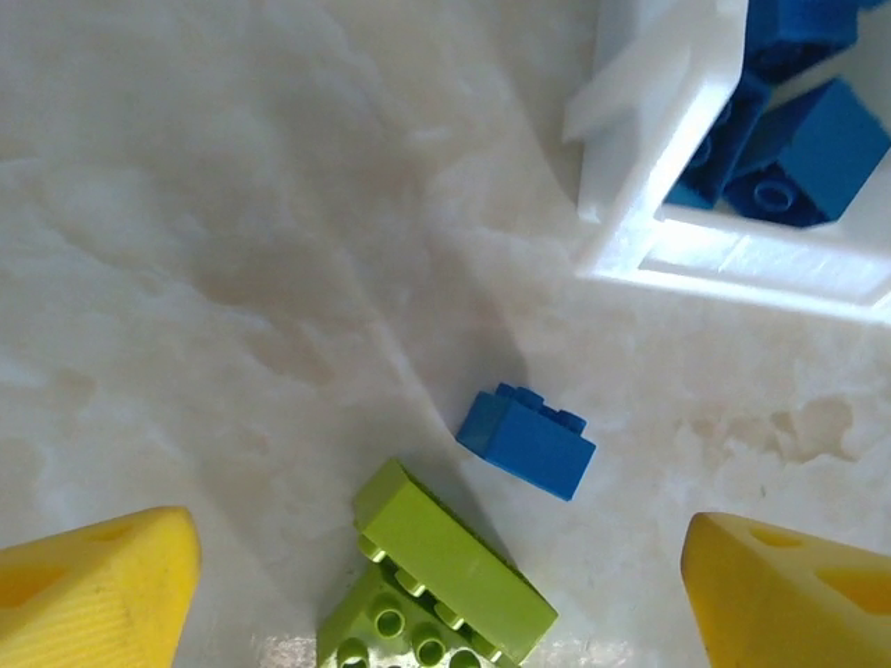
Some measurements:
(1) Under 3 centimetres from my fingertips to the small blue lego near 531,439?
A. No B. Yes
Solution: A. No
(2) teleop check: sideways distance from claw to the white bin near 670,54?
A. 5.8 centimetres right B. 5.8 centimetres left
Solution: A. 5.8 centimetres right
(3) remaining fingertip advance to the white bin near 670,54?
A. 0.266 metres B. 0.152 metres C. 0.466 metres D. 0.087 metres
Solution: D. 0.087 metres
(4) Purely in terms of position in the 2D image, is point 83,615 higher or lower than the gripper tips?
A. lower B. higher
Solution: A. lower
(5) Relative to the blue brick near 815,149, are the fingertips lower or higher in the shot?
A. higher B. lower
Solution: B. lower
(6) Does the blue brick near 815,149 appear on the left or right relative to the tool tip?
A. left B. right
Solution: B. right
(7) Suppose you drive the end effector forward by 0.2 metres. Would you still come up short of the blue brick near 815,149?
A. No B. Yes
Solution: A. No
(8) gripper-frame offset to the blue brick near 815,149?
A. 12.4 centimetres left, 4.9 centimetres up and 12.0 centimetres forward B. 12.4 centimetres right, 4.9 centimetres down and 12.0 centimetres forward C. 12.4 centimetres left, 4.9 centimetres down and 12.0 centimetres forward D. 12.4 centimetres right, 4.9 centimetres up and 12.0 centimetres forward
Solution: D. 12.4 centimetres right, 4.9 centimetres up and 12.0 centimetres forward
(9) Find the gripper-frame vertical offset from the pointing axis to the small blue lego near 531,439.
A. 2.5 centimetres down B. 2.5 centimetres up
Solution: A. 2.5 centimetres down
